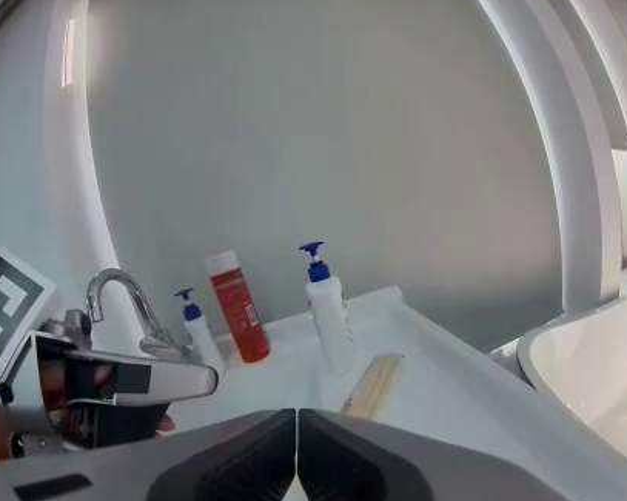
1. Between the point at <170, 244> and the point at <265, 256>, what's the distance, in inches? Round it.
11 in or so.
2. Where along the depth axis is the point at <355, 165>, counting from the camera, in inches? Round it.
Maybe 24 in.
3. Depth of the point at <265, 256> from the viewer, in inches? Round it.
Around 24 in.
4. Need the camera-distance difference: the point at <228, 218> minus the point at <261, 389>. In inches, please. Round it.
My estimate is 9 in.
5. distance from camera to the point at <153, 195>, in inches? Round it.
Depth: 23 in.
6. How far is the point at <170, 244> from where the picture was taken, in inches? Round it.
Approximately 24 in.
